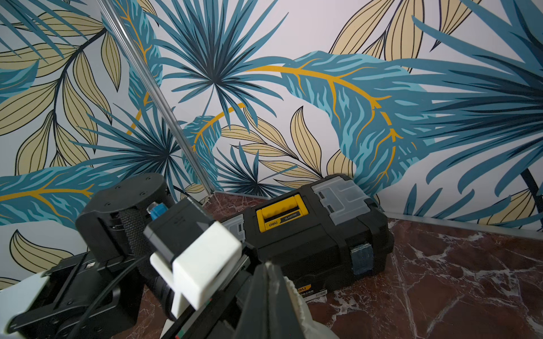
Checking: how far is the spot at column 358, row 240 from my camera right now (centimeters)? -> 38.7 centimeters
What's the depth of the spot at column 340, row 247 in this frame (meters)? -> 0.375 meters
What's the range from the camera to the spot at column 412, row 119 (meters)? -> 0.445 meters
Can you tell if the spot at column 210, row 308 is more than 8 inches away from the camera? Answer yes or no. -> No
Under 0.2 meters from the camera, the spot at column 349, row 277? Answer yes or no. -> No
